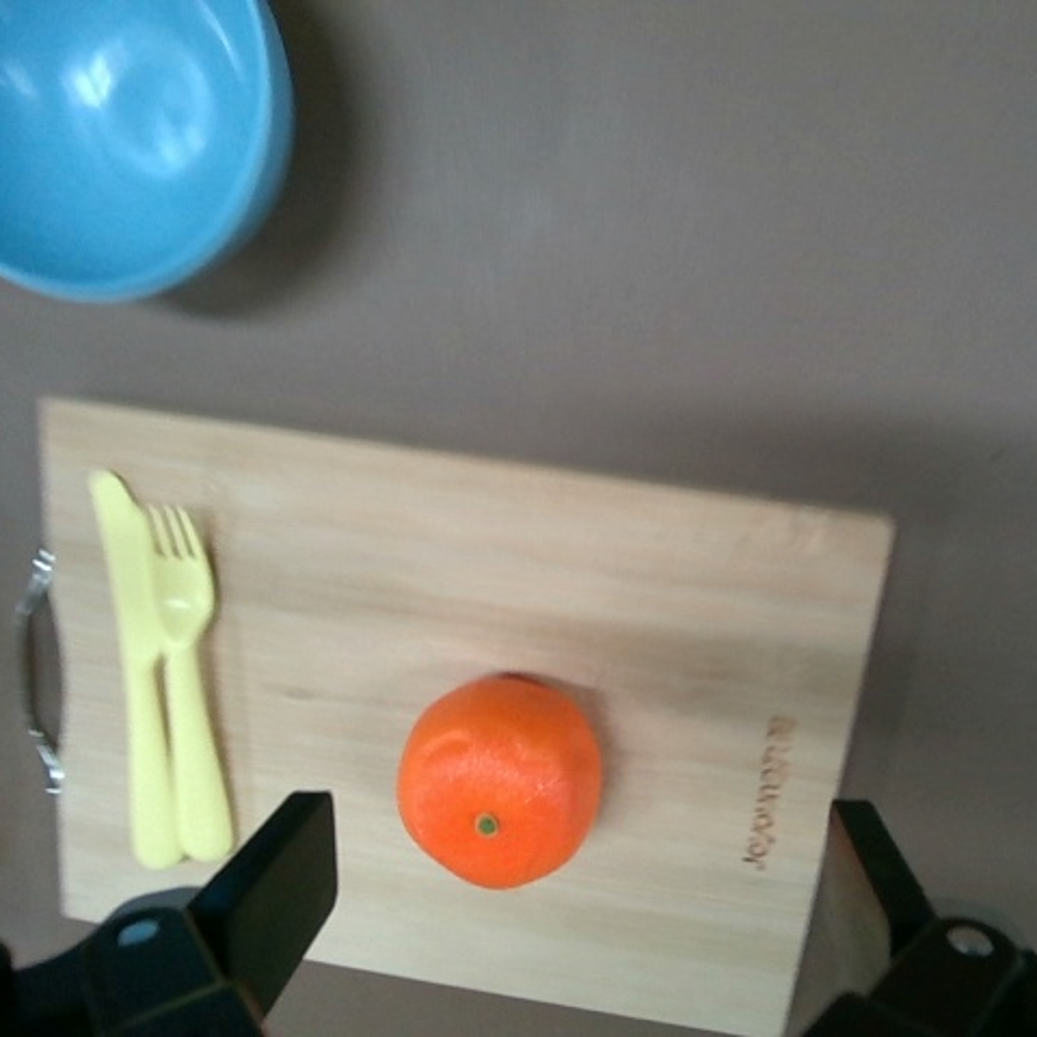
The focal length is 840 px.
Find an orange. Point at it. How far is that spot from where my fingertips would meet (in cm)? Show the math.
Where the fingertips would meet: pixel (582, 844), depth ~ 16.4 cm
Orange: pixel (497, 780), depth ~ 28.8 cm
Ahead = object depth - fingertip depth = 28.8 - 16.4 = 12.4 cm
Right of the fingertips ~ -3.7 cm
Down from the fingertips ~ 2.5 cm
Distance = sqrt(ahead**2 + right**2 + down**2) = sqrt(12.4**2 + (-3.7)**2 + 2.5**2) = 13.2 cm
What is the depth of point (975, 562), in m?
0.32
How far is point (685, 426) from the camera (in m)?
0.32
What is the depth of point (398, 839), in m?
0.36
